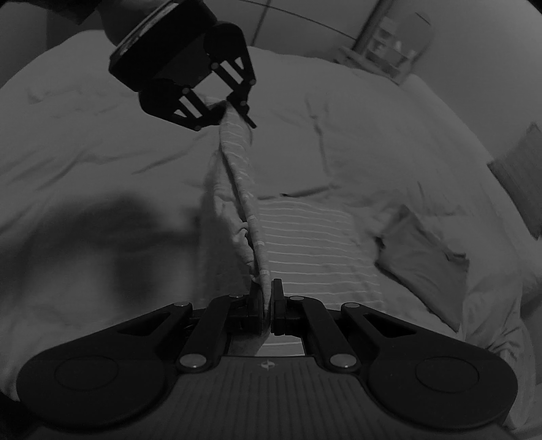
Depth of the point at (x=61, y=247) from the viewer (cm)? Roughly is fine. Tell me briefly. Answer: Depth: 28 centimeters.
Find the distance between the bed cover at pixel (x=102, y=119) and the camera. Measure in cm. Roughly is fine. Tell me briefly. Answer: 45 centimeters from the camera.
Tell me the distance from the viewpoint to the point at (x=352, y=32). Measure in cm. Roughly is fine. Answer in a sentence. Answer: The point at (x=352, y=32) sits about 145 centimeters away.
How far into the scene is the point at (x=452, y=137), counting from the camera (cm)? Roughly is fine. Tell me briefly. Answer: 95 centimeters or so.
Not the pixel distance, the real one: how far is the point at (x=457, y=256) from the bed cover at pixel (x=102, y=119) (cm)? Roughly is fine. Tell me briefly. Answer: About 96 centimeters apart.
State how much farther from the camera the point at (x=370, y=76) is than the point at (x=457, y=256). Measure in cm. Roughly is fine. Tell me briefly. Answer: 55 centimeters.
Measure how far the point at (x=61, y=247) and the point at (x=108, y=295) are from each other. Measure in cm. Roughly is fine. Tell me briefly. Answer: Looks like 12 centimeters.
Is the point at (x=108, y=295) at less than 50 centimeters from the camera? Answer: yep
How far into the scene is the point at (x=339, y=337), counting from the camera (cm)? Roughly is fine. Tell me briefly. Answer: 7 centimeters, roughly.
